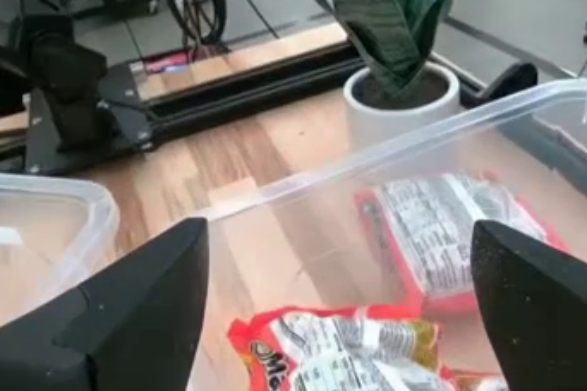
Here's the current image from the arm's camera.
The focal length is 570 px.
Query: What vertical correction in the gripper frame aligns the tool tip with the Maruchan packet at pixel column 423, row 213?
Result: down 12.4 centimetres
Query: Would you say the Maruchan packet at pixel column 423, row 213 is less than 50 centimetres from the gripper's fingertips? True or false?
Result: true
